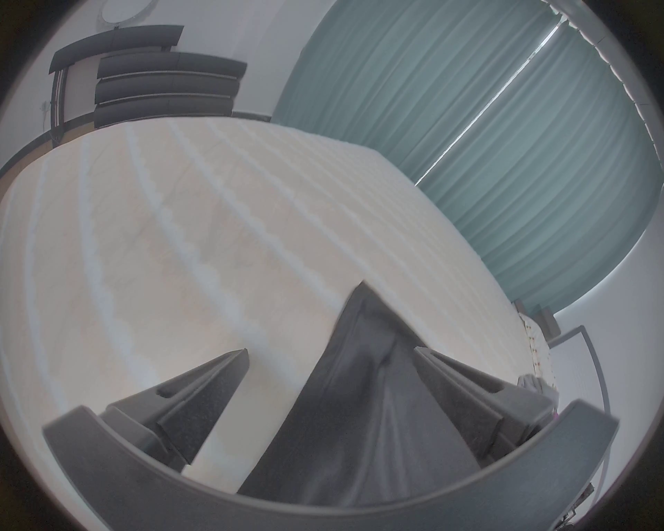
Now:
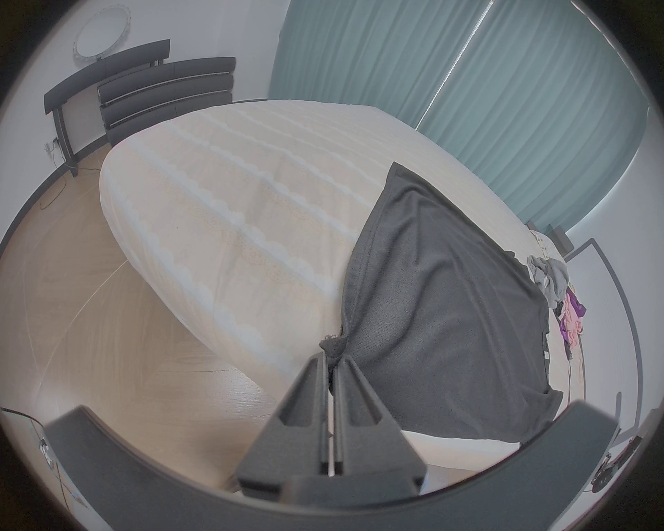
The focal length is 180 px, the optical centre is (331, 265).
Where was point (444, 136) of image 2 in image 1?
[447, 195]
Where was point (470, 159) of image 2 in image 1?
[471, 224]
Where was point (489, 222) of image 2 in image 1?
[489, 348]
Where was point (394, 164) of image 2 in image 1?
[361, 289]
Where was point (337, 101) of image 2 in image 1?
[340, 135]
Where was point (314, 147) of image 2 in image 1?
[181, 241]
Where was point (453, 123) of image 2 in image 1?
[459, 183]
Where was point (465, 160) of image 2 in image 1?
[464, 226]
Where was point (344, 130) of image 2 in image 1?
[300, 184]
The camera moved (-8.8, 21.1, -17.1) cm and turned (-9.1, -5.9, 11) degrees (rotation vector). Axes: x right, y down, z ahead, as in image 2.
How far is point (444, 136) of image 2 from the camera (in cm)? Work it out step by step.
Same point in image 1: (447, 195)
Lens distortion: too large to triangulate
Estimated depth: about 113.0 cm
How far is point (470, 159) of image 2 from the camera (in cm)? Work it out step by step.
Same point in image 1: (471, 224)
Lens distortion: too large to triangulate
Estimated depth: about 112.8 cm
